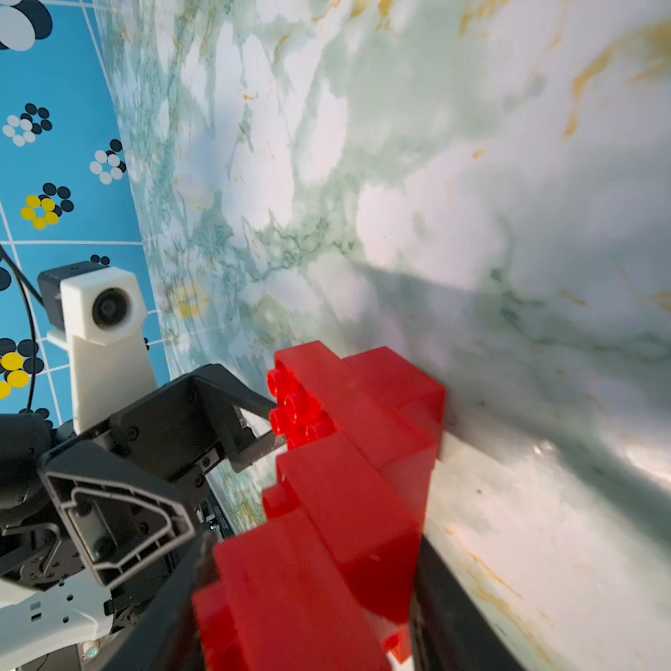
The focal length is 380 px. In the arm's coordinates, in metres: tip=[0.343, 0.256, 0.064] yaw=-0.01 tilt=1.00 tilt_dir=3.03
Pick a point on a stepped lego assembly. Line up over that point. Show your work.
Stepped lego assembly: at (304, 608)
Going straight down, the gripper lands at: (450, 467)
Gap right in the image ~ 0.023 m, after correcting for the viewing angle (in raw pixels, the point is left of the landing spot)
Gap up in the image ~ 0.021 m, after correcting for the viewing angle (in raw pixels, the point is below the landing spot)
Image right, in the arm's axes = (cos(yaw), sin(yaw)) = (cos(-0.01), sin(-0.01)) = (1.000, -0.010)
Image up, in the arm's axes = (-sin(yaw), cos(yaw)) = (0.010, 1.000)
Move = gap right * image right + gap up * image up = 0.023 * (1.000, -0.010) + 0.021 * (0.010, 1.000) = (0.023, 0.021) m
New position = tip + move = (0.343, 0.256) + (0.023, 0.021) = (0.366, 0.277) m
Length of the move = sqrt(0.023**2 + 0.021**2) = 0.031 m
Lined up before moving (within 0.02 m)? 0.031 >= 0.02, so no
